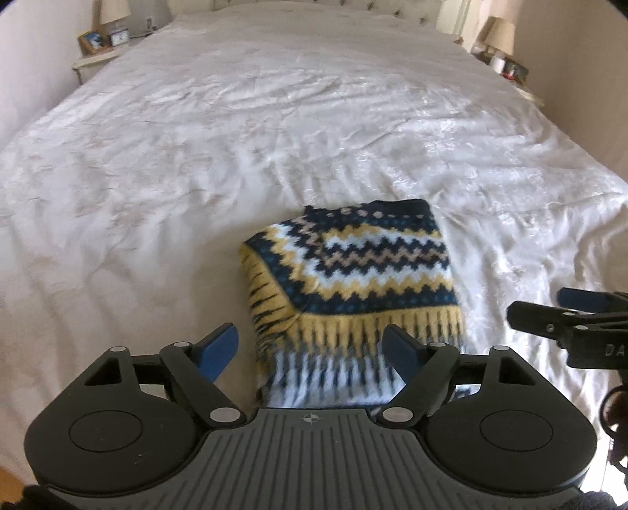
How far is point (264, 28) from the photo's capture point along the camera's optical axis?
889 mm

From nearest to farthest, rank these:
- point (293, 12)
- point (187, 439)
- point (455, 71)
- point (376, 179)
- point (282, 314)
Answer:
point (187, 439) → point (282, 314) → point (376, 179) → point (455, 71) → point (293, 12)

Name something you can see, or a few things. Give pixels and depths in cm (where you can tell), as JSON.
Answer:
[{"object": "nightstand", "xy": [94, 59]}, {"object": "white embroidered bedspread", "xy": [274, 137], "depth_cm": 44.2}, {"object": "small knit sweater", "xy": [349, 281], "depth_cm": 26.9}]

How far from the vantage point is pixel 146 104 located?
0.482 meters

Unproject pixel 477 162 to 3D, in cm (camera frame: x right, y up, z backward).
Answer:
(33.1, 19.7, -48.8)

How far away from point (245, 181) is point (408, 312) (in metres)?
0.264

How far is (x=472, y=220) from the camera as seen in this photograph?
0.389m

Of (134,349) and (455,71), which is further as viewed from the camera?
(455,71)

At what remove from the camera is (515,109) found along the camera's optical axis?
2.492 feet

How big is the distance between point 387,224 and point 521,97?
3.826ft

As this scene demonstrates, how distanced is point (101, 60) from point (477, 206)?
6.038 feet

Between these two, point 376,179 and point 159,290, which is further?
point 376,179

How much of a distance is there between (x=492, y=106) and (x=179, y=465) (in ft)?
3.543

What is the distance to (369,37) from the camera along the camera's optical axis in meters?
0.929

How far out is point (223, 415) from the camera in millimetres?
60

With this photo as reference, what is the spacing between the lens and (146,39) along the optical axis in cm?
80.1

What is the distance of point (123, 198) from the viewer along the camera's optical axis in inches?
13.21

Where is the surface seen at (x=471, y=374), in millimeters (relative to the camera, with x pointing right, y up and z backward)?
(54, -38, -82)
